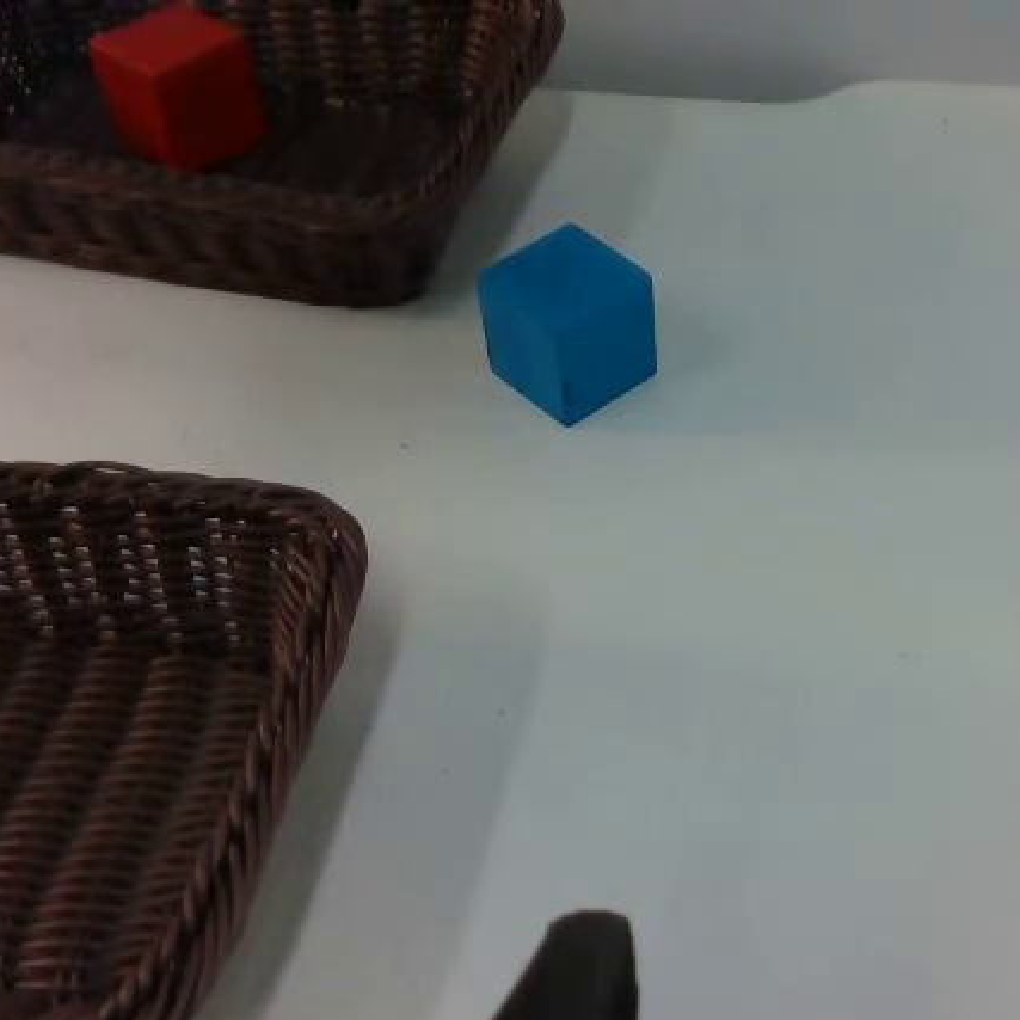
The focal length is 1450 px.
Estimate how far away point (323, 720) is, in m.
0.481
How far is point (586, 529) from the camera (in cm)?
53.6
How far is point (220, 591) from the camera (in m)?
0.473
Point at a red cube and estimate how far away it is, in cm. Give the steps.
Location: (180, 82)
Edges: (115, 120), (254, 58)
Size in pixels = √((254 − 115)² + (120 − 58)²) = 152 px
Physical size ≈ 6.9 cm
Distance from the camera = focal length × physical size / size in pixels = 1450 × 6.9 / 152 = 65.8 cm
